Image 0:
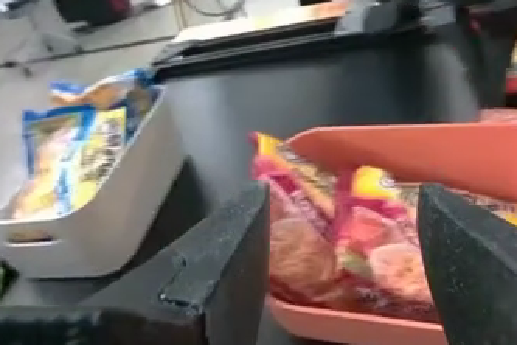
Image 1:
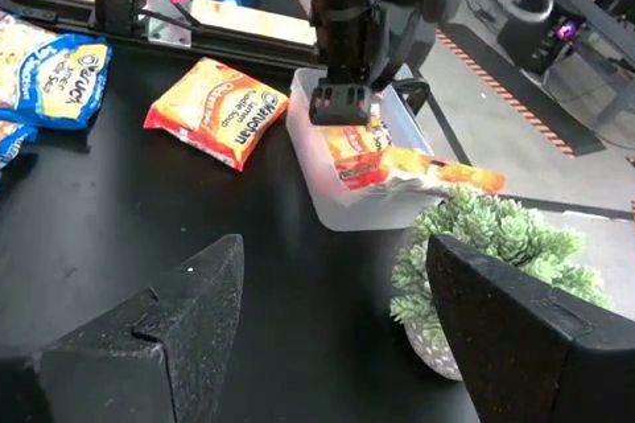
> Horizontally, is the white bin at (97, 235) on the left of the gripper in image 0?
Yes.
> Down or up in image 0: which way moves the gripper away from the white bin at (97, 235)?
Up.
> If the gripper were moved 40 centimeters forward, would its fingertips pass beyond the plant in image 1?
Yes.
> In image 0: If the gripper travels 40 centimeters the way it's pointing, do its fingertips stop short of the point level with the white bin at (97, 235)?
No.
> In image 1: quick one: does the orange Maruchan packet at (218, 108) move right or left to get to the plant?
Right.
